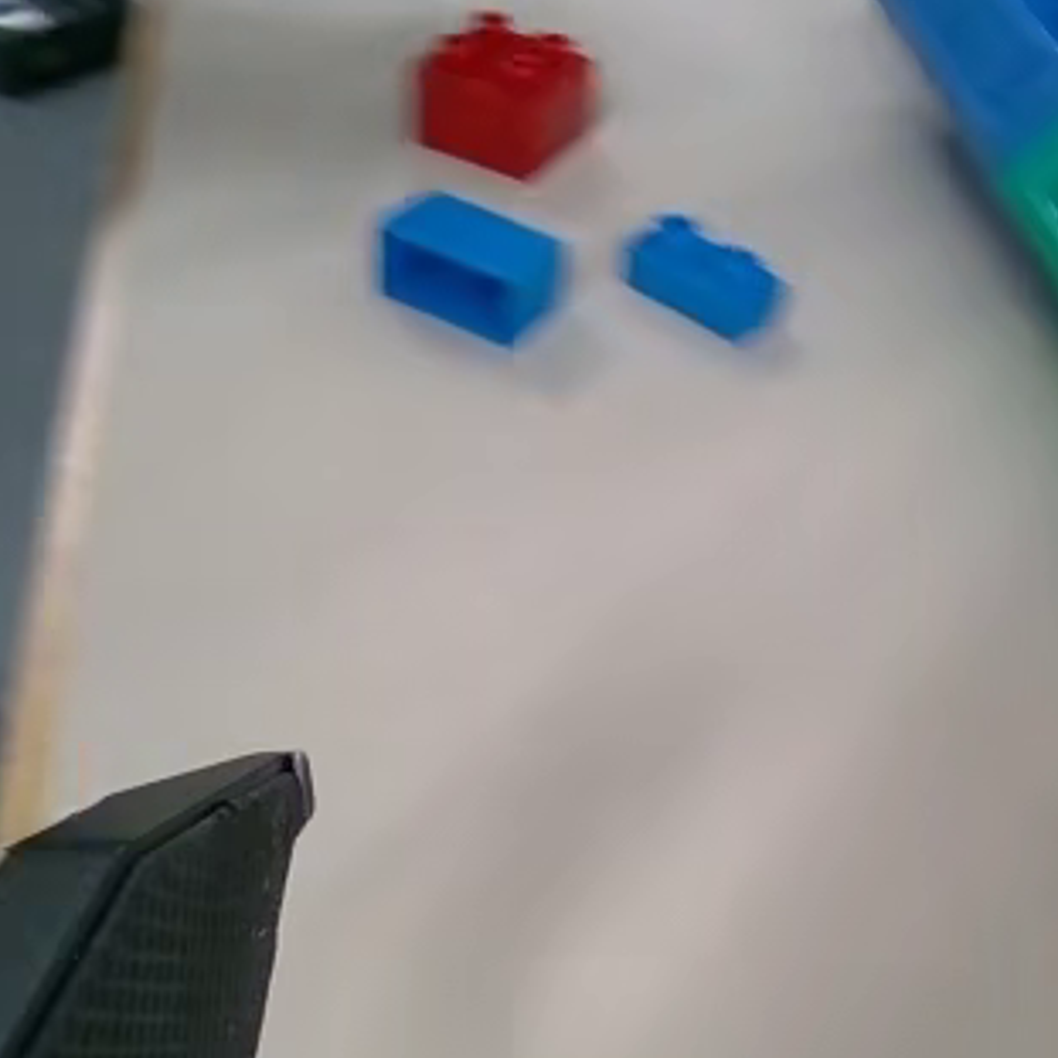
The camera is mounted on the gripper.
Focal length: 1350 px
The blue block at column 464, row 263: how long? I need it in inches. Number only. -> 1.4
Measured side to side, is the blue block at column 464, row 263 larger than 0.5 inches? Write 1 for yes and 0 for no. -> 1
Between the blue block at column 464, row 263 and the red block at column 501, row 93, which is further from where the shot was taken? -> red block
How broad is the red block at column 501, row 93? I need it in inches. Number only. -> 1.6
